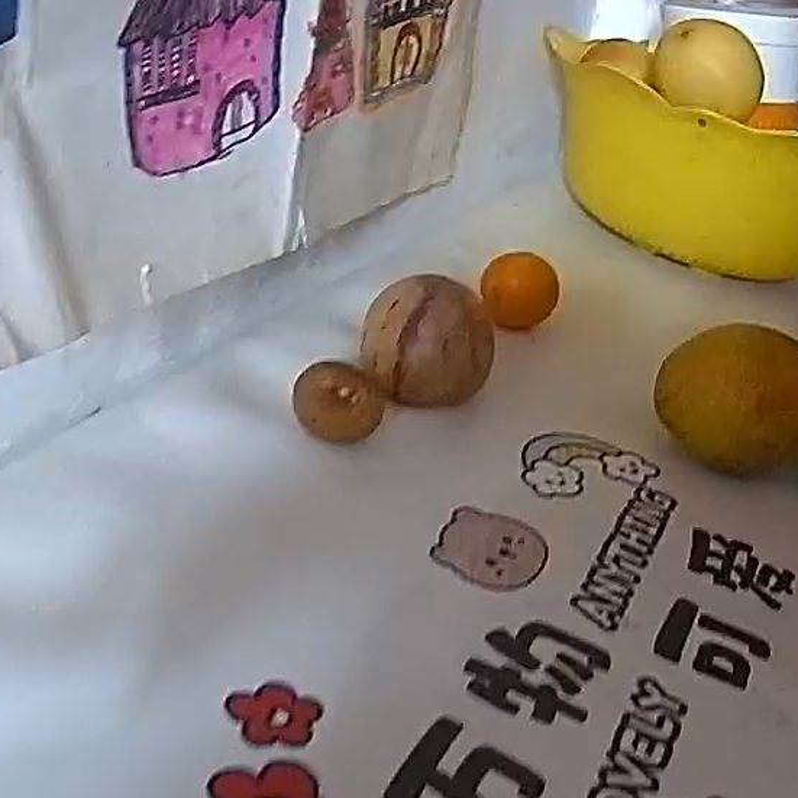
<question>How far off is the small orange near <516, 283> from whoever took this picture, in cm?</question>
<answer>About 43.1 cm</answer>
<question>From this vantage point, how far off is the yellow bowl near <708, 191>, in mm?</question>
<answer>About 494 mm</answer>
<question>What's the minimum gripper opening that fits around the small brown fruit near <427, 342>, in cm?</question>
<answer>About 4.6 cm</answer>
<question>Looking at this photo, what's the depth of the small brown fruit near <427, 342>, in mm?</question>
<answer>About 358 mm</answer>
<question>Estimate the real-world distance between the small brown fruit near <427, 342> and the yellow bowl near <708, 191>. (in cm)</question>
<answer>About 24.1 cm</answer>
